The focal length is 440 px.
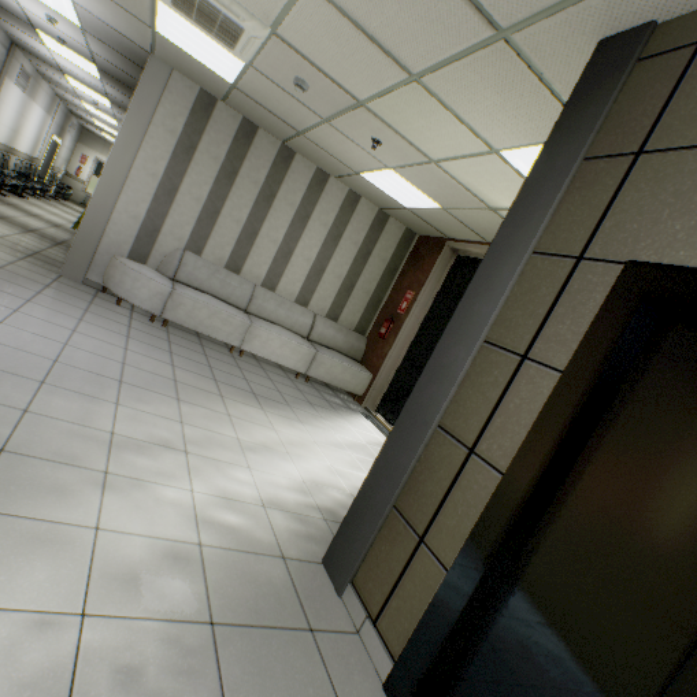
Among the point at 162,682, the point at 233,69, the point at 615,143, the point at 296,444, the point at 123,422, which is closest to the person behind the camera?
the point at 162,682

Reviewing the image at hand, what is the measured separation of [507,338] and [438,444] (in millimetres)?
632

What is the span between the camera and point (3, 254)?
19.4 feet

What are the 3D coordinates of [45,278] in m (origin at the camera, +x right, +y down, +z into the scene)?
(-3.97, -0.90, 5.76)

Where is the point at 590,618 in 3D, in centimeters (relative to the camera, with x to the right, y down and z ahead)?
(85, 95, 151)

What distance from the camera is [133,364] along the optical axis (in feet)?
14.1

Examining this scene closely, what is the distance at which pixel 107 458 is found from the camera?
102 inches

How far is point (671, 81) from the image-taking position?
195 centimetres

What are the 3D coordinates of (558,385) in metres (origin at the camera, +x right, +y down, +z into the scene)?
(0.86, 0.16, 1.79)

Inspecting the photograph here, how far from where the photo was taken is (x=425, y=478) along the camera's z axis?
223 cm

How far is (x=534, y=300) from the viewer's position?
2101mm

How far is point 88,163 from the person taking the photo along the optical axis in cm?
2086

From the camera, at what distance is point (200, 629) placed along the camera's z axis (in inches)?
69.1

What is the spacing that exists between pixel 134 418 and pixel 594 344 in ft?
9.91

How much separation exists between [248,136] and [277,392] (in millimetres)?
3992

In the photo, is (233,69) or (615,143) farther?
(233,69)

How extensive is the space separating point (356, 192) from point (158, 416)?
5.58 meters

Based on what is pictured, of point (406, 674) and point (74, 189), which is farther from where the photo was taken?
point (74, 189)

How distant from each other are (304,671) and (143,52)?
747 centimetres

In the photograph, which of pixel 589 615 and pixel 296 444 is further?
pixel 296 444

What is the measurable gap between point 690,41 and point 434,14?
1461 millimetres

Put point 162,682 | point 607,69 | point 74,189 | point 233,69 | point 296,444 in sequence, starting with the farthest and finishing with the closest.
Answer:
point 74,189
point 233,69
point 296,444
point 607,69
point 162,682

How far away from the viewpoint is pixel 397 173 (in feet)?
19.0
